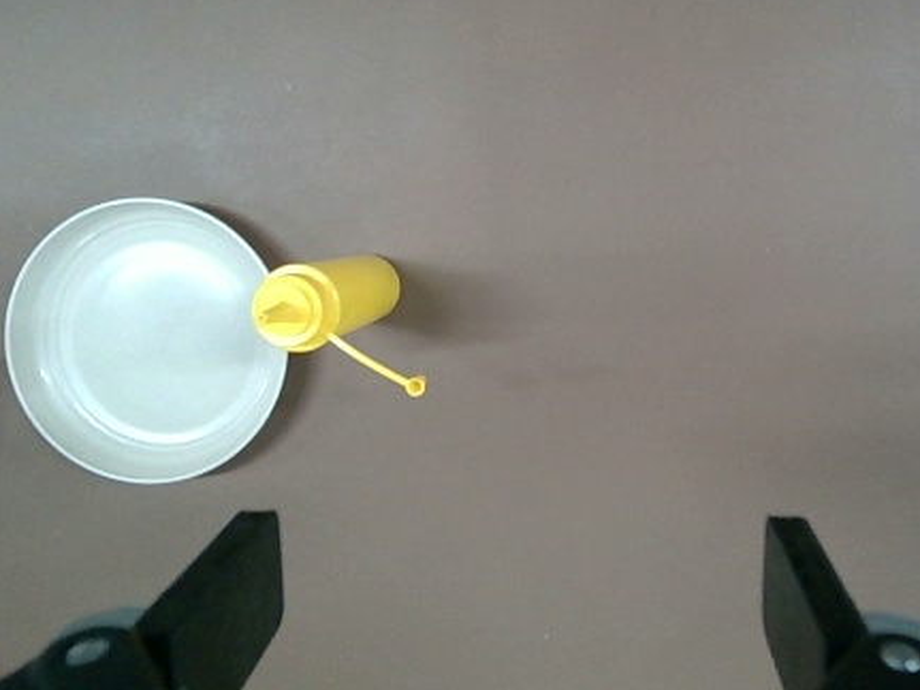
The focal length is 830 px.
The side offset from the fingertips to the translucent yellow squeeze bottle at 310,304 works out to thirteen centimetres to the left.
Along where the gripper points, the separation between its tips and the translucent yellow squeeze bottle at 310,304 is twenty-seven centimetres.
